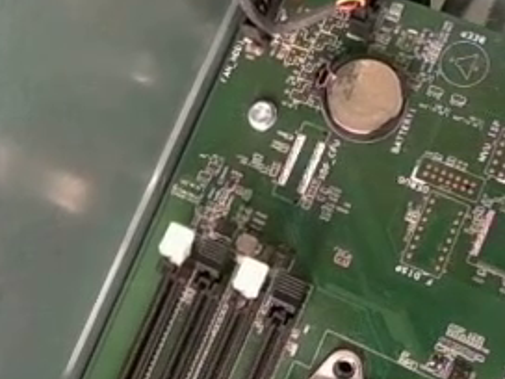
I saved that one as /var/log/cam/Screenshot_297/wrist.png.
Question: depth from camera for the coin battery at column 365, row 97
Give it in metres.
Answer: 0.153 metres

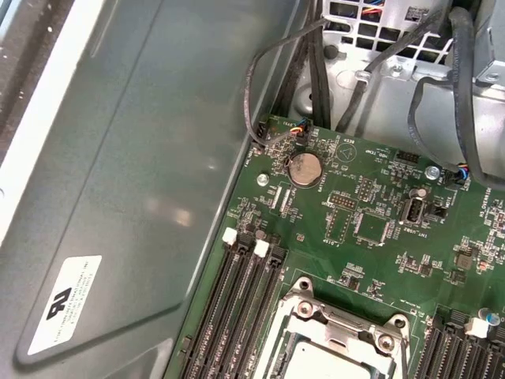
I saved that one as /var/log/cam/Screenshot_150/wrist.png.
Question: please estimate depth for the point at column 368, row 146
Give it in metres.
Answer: 0.151 metres

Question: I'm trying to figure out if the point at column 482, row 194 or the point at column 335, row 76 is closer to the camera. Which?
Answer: the point at column 482, row 194

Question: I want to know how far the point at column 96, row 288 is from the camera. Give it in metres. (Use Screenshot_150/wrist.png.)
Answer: 0.095 metres

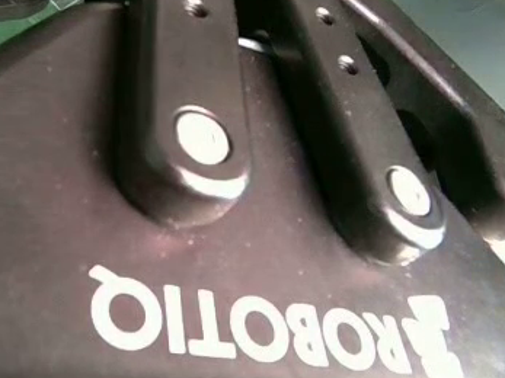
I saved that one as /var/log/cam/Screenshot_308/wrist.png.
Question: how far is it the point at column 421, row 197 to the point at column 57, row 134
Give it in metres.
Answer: 0.053 metres

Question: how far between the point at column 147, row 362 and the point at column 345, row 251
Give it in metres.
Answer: 0.036 metres

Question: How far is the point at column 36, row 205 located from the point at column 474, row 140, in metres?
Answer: 0.085 metres

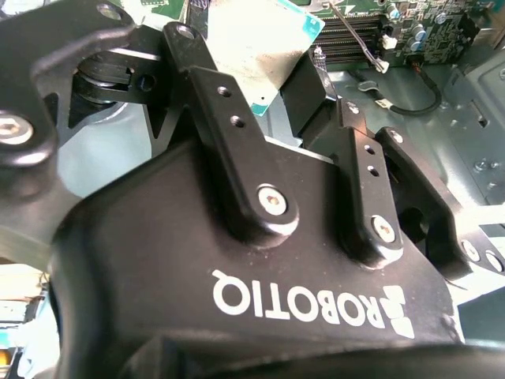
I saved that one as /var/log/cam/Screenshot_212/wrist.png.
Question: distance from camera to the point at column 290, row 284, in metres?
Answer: 0.071 metres

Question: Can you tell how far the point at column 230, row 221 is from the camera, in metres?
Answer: 0.073 metres

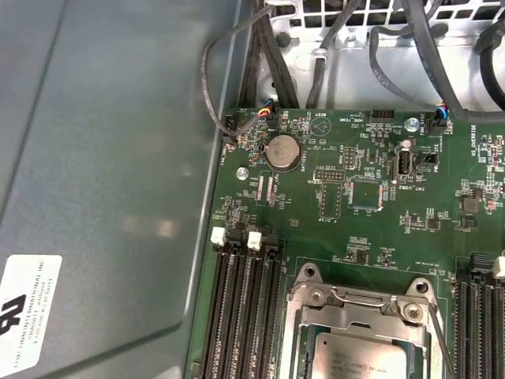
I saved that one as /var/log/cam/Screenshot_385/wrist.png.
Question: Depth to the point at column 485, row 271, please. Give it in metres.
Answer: 0.128 metres

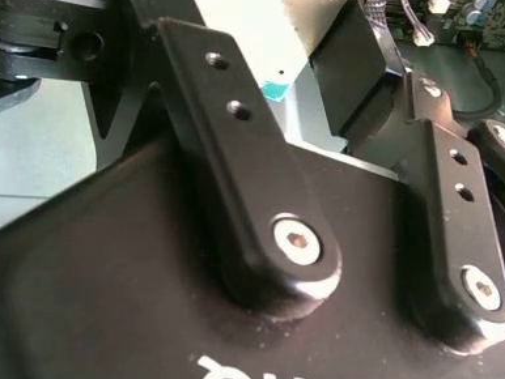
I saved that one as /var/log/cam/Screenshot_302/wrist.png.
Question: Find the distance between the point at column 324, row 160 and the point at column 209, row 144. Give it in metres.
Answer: 0.031 metres

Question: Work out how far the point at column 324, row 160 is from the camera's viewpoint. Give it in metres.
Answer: 0.103 metres

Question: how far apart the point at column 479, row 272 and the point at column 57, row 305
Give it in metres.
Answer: 0.066 metres

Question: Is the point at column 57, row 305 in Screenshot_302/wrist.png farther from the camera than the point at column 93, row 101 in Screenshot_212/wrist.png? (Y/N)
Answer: N

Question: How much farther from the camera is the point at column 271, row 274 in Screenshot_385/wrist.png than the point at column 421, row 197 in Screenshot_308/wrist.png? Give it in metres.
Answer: 0.056 metres

